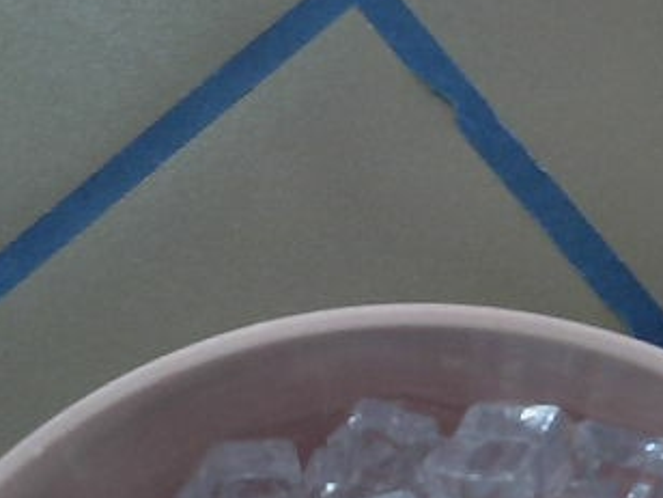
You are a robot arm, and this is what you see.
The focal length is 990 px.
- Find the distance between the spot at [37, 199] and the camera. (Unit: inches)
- 10.5 in
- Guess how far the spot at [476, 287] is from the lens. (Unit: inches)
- 9.8 in
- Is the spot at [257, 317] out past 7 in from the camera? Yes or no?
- yes
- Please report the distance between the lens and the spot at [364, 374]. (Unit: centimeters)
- 18.3 cm
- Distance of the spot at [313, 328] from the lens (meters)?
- 0.154 m
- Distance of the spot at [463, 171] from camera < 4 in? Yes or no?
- no
